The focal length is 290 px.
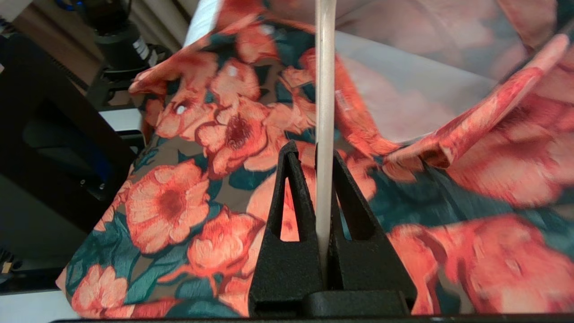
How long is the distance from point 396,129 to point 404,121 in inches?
0.40

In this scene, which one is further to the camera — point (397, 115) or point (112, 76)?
point (112, 76)

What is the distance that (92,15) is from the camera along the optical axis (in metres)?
0.526

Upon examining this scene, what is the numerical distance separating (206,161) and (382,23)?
0.247m

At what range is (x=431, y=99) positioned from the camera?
233 mm

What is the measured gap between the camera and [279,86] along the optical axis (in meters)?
0.338

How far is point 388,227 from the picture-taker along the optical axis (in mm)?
195

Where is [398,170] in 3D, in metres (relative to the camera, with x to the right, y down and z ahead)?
(0.084, 0.005, 0.217)

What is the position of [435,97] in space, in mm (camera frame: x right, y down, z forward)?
(120, -54, 233)

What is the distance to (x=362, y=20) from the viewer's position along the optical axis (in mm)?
323

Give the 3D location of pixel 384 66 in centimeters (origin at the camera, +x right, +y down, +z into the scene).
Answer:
(9.2, -9.3, 27.4)

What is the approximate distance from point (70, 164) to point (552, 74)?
1.850 ft

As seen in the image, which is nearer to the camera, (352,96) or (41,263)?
(352,96)

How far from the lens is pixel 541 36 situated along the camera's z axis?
22.1 cm

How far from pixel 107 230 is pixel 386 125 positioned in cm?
30.1

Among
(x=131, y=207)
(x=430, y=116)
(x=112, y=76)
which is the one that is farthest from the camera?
(x=112, y=76)

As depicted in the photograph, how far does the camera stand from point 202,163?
32.5 centimetres

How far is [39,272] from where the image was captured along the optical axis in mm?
381

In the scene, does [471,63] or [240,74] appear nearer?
[471,63]

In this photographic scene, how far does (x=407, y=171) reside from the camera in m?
0.214

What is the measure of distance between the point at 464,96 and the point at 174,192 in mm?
290

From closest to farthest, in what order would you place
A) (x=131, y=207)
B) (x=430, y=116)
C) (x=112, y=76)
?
(x=430, y=116) → (x=131, y=207) → (x=112, y=76)

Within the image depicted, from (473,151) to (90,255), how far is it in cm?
37.2
